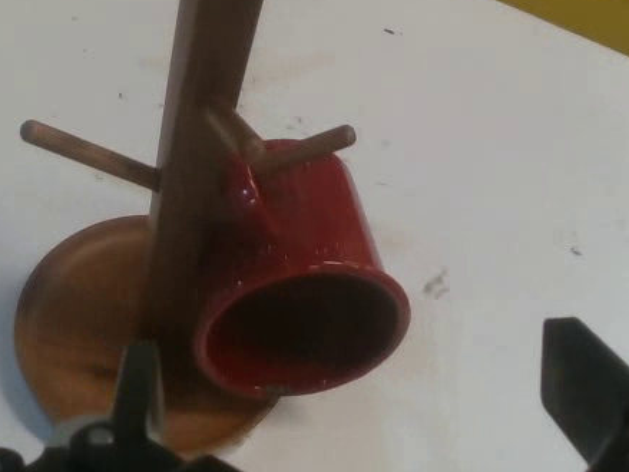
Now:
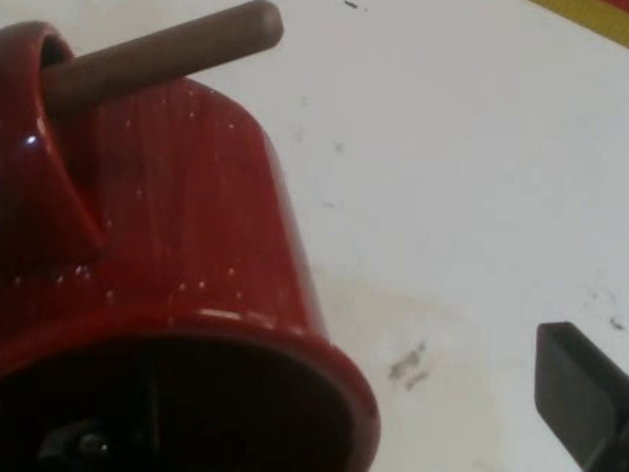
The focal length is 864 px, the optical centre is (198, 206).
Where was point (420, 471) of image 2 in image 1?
[443, 345]
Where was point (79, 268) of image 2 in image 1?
[270, 246]
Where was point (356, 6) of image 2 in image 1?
[394, 32]
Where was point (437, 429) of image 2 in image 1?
[454, 321]
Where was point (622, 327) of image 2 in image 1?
[579, 253]
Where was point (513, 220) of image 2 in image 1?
[506, 185]
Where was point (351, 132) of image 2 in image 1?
[394, 131]
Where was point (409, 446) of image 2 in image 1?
[436, 332]
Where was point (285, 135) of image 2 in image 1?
hidden
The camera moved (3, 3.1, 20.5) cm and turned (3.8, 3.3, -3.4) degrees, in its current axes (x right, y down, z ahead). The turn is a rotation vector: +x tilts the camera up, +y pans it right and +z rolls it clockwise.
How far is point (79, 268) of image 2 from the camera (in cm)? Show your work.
Same point in image 1: (270, 246)
Lens distortion: small
With the camera's turn undone = (270, 246) rotated by (-3.8, -3.3, 3.4) degrees = (216, 306)
Shift in x = 216 - 79 = 137 px
Pixels from centre = 216 - 198 = 18 px
Depth = (focal length · move right - pixels from centre · move ahead) / shift = (864 · 3 - 18 · 20.5) / 137 = (2592 - 369) / 137 = 2223 / 137 = 16.2 cm
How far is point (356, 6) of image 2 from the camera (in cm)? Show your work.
Same point in image 1: (394, 32)
Lens distortion: small
With the camera's turn undone = (394, 32) rotated by (-3.8, -3.3, 3.4) degrees = (349, 103)
Shift in y = 103 - 6 = 97 px
Pixels from centre = 103 - 206 = -103 px
Depth = (focal length · move down - pixels from centre · move ahead) / shift = (864 · 3.1 - (-103) · 20.5) / 97 = (2678.4 - (-2111.5)) / 97 = 4789.9 / 97 = 49.4 cm
